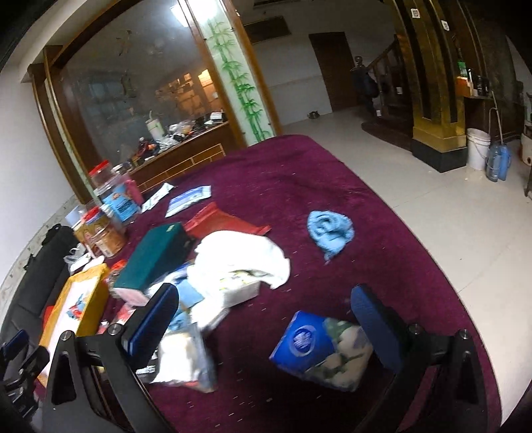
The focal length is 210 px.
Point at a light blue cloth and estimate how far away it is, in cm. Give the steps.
Location: (329, 229)
Endpoints: (319, 210), (343, 248)
Apparent size = sqrt((343 - 319)^2 + (248 - 210)^2) = 45 px
Physical size ≈ 5.1 cm
Distance = focal length * physical size / apparent size = 210 * 5.1 / 45 = 23.8 cm
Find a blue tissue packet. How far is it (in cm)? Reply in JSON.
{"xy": [304, 339], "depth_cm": 14.5}
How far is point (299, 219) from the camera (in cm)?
31.2
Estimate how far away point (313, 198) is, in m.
0.34
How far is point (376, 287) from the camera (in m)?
0.18
